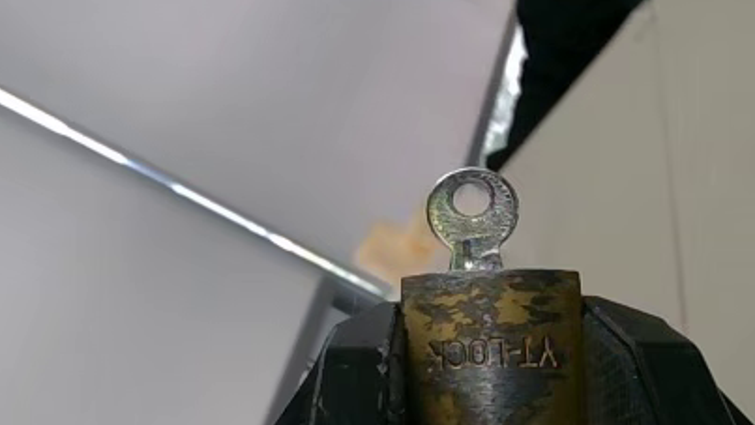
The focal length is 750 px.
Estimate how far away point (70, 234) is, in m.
0.875
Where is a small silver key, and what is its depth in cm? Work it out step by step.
Position in the image: (469, 219)
Endpoints: (428, 219), (518, 219)
Span in pixels = 518 - 428 = 90 px
Physical span: about 1.3 cm
Distance from the camera = focal length * physical span / span in pixels = 750 * 1.3 / 90 = 10.8 cm
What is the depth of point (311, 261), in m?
1.002
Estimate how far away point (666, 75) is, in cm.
55.2
